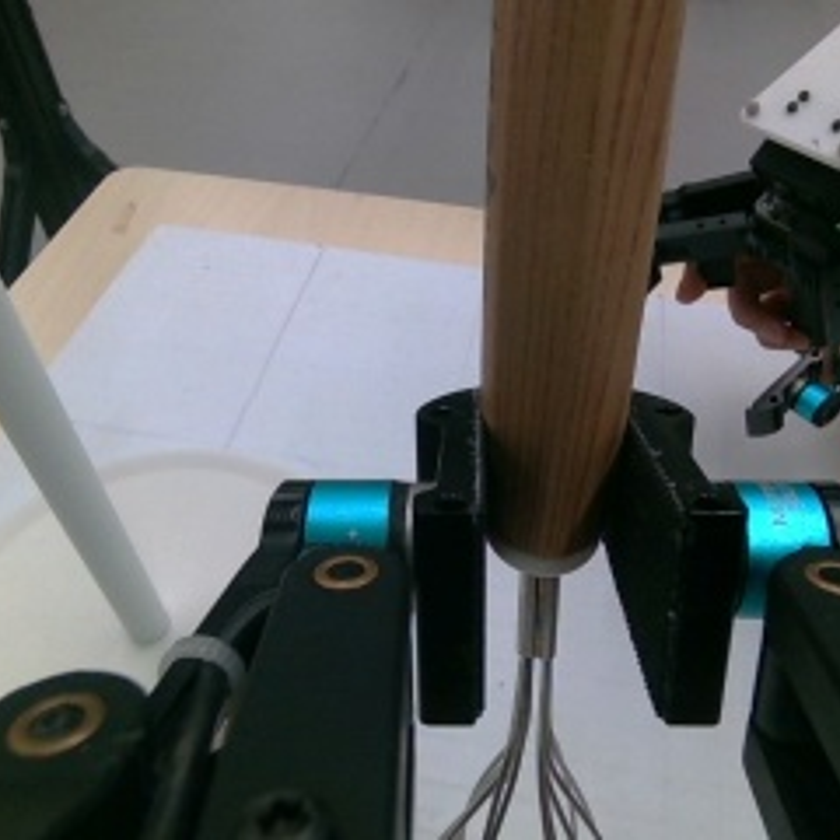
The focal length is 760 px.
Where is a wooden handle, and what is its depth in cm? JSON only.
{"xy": [582, 50], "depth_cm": 7.2}
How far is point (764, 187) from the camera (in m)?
0.369
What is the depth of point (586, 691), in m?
0.350
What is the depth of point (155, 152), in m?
1.824
